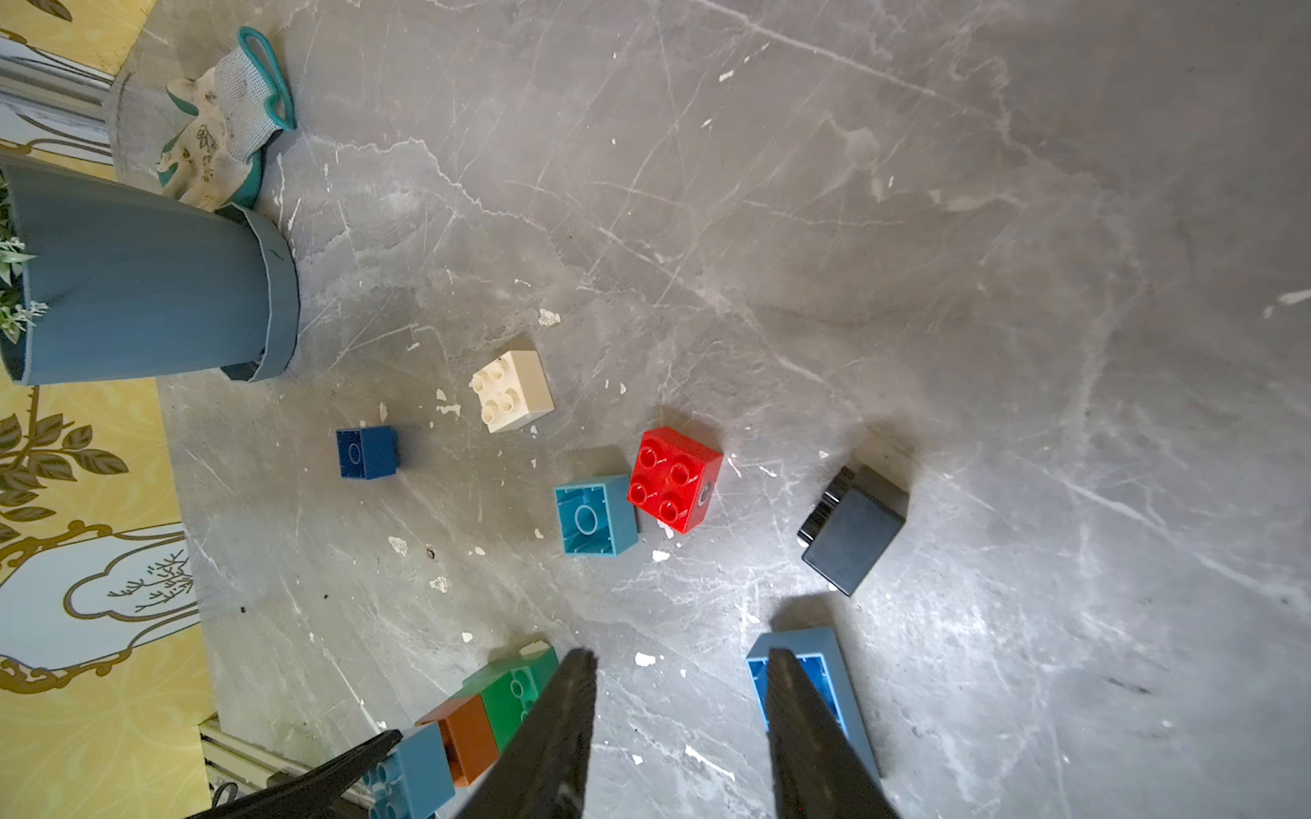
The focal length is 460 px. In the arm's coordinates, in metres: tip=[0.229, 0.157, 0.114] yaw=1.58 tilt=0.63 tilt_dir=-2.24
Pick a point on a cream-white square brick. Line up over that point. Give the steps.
Cream-white square brick: pixel (513, 392)
Spot straight below the gripper: (804, 522)
Gap right in the picture ≈ -0.141 m
Gap up in the picture ≈ 0.047 m
Picture right, in the arm's axes = (cos(yaw), sin(yaw)) = (cos(1.58), sin(1.58)) = (-0.009, 1.000)
Picture up, in the arm's axes = (-sin(yaw), cos(yaw)) = (-1.000, -0.009)
Move = gap right · picture right + gap up · picture up = -0.141 · (-0.009, 1.000) + 0.047 · (-1.000, -0.009) = (-0.046, -0.141) m
Goal = tip + move = (0.229, 0.157) + (-0.046, -0.141) = (0.183, 0.016) m
Distance to move = √((-0.046)² + (-0.141)²) = 0.148 m
Lined up already (within 0.02 m)? 0.148 ≥ 0.02, so no
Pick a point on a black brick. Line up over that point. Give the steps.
Black brick: pixel (856, 529)
Spot straight below the gripper: (804, 522)
Gap right in the picture ≈ 0.025 m
Gap up in the picture ≈ 0.011 m
Picture right, in the arm's axes = (cos(yaw), sin(yaw)) = (cos(1.58), sin(1.58)) = (-0.009, 1.000)
Picture up, in the arm's axes = (-sin(yaw), cos(yaw)) = (-1.000, -0.009)
Move = gap right · picture right + gap up · picture up = 0.025 · (-0.009, 1.000) + 0.011 · (-1.000, -0.009) = (-0.011, 0.025) m
Goal = tip + move = (0.229, 0.157) + (-0.011, 0.025) = (0.218, 0.182) m
Distance to move = √((-0.011)² + 0.025²) = 0.027 m
Lined up already (within 0.02 m)? 0.027 ≥ 0.02, so no
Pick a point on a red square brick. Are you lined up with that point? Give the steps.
Red square brick: pixel (674, 478)
Spot straight below the gripper: (804, 522)
Gap right in the picture ≈ -0.048 m
Gap up in the picture ≈ 0.016 m
Picture right, in the arm's axes = (cos(yaw), sin(yaw)) = (cos(1.58), sin(1.58)) = (-0.009, 1.000)
Picture up, in the arm's axes = (-sin(yaw), cos(yaw)) = (-1.000, -0.009)
Move = gap right · picture right + gap up · picture up = -0.048 · (-0.009, 1.000) + 0.016 · (-1.000, -0.009) = (-0.016, -0.048) m
Goal = tip + move = (0.229, 0.157) + (-0.016, -0.048) = (0.213, 0.109) m
Distance to move = √((-0.016)² + (-0.048)²) = 0.051 m
Lined up (within 0.02 m)? 0.051 ≥ 0.02, so no
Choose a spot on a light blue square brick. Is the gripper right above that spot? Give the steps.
Light blue square brick: pixel (595, 515)
Spot straight below the gripper: (804, 522)
Gap right in the picture ≈ -0.089 m
Gap up in the picture ≈ -0.004 m
Picture right, in the arm's axes = (cos(yaw), sin(yaw)) = (cos(1.58), sin(1.58)) = (-0.009, 1.000)
Picture up, in the arm's axes = (-sin(yaw), cos(yaw)) = (-1.000, -0.009)
Move = gap right · picture right + gap up · picture up = -0.089 · (-0.009, 1.000) + (-0.004) · (-1.000, -0.009) = (0.005, -0.089) m
Goal = tip + move = (0.229, 0.157) + (0.005, -0.089) = (0.234, 0.068) m
Distance to move = √(0.005² + (-0.089)²) = 0.089 m
Lined up (within 0.02 m)? 0.089 ≥ 0.02, so no
